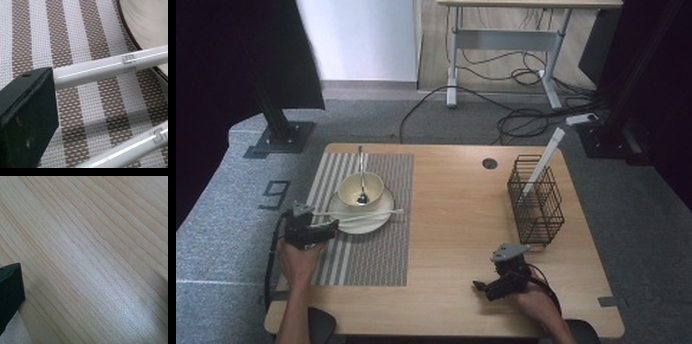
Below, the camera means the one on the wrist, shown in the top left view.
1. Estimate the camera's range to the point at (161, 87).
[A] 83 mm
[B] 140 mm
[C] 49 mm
[B] 140 mm
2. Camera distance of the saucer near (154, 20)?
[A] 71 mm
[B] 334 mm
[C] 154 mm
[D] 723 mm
[C] 154 mm
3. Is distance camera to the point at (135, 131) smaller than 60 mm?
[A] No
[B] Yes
[A] No
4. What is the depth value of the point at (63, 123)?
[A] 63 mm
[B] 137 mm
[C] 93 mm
[B] 137 mm
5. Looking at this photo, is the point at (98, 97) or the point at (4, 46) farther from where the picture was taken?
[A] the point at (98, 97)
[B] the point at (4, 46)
[B] the point at (4, 46)
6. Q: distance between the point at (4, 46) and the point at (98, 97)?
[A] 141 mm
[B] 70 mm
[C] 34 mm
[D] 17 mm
[B] 70 mm
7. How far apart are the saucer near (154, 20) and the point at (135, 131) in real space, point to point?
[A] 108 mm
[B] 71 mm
[B] 71 mm
